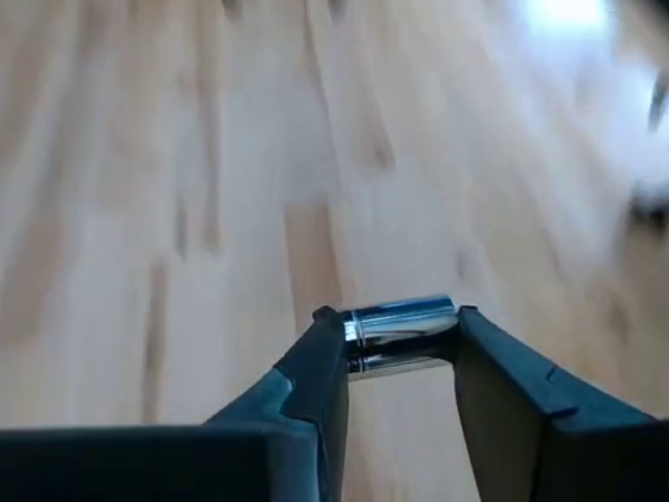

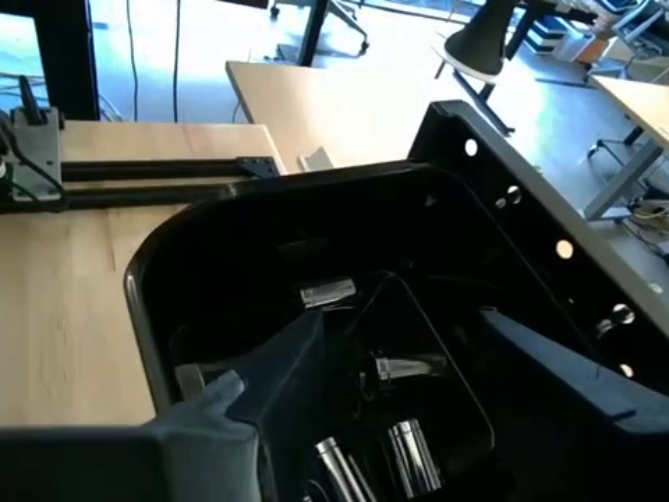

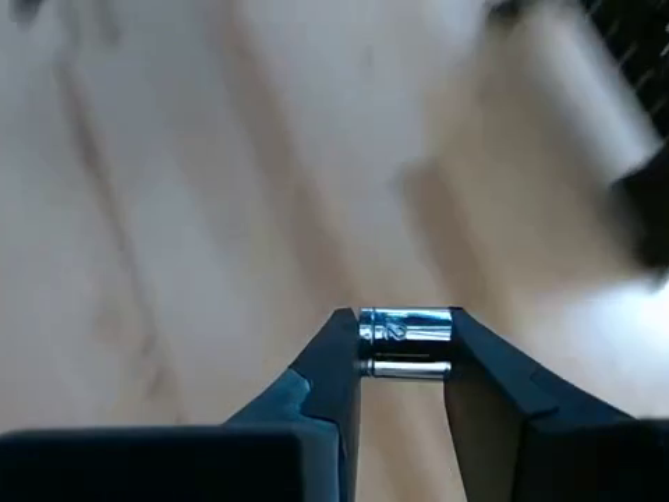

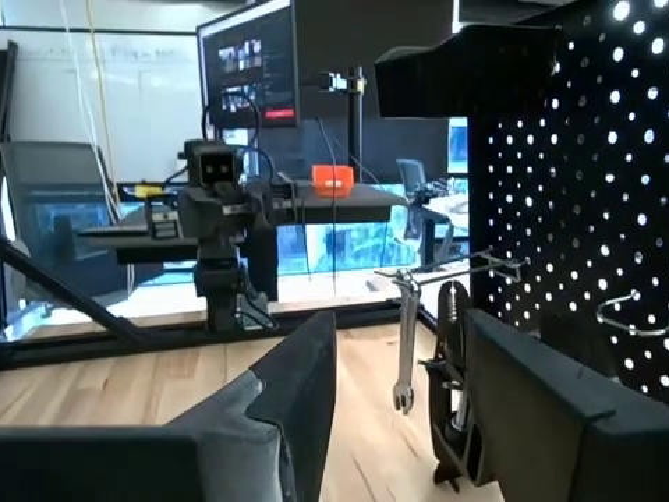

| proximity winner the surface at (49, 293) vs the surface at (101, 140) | the surface at (49, 293) |
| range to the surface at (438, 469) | 17.9 inches |
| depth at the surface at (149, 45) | 103.8 inches |
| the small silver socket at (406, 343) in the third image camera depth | 3.8 inches |
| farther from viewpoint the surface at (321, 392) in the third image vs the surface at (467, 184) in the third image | the surface at (467, 184) in the third image |
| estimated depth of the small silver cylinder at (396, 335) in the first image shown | 3.9 inches |
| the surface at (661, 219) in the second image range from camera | 104.0 inches |
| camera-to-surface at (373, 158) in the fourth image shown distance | 136.1 inches |
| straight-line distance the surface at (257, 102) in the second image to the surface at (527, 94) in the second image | 116.4 inches |
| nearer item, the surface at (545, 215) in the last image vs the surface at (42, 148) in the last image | the surface at (545, 215) in the last image |
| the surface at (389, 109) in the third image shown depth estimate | 12.5 inches |
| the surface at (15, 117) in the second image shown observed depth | 25.4 inches |
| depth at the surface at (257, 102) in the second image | 40.5 inches |
